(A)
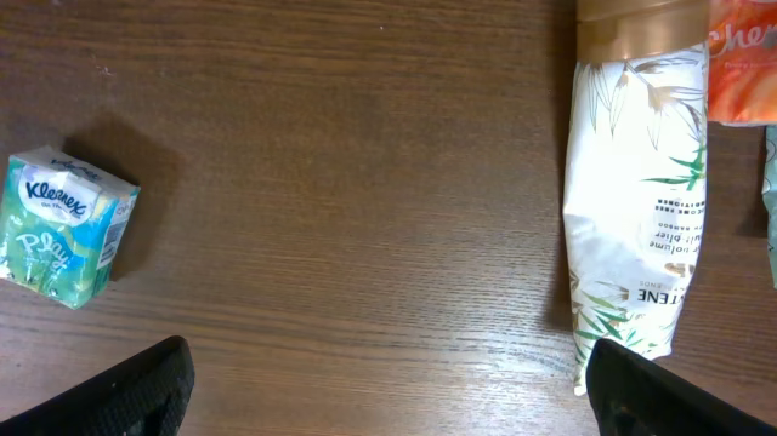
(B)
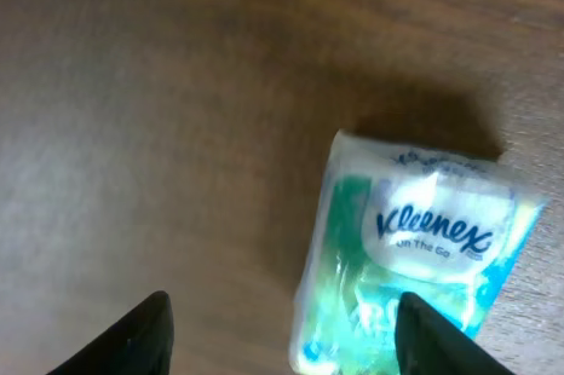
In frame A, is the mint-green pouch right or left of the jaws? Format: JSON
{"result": "left"}

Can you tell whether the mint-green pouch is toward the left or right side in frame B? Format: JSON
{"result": "right"}

